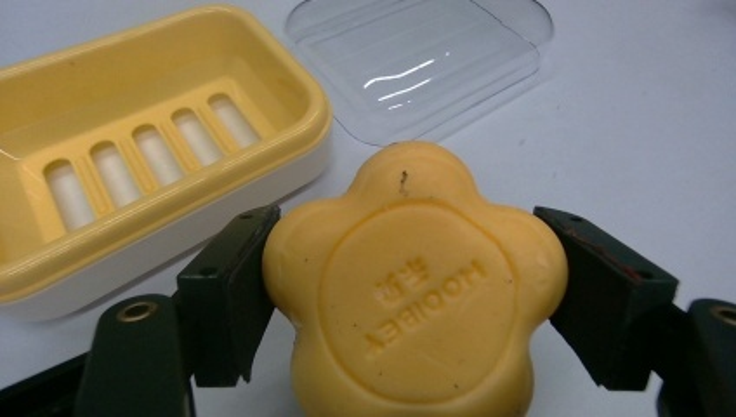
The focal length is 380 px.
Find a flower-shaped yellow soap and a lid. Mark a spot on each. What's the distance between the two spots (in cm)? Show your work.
Flower-shaped yellow soap: pixel (415, 271), depth ≈ 6.6 cm
Lid: pixel (415, 61), depth ≈ 21.0 cm
Difference across the image ≈ 9.5 cm
Depth difference = 21.0 - 6.6 = 14.4 cm
Straight-line distance = √(difference across the image² + depth difference²) = √(9.5² + 14.4²) = 17.3 cm
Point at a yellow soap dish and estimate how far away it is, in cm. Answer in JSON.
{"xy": [164, 120], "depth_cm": 16.6}
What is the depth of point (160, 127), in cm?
16.4
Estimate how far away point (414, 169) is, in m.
0.070
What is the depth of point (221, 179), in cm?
12.2
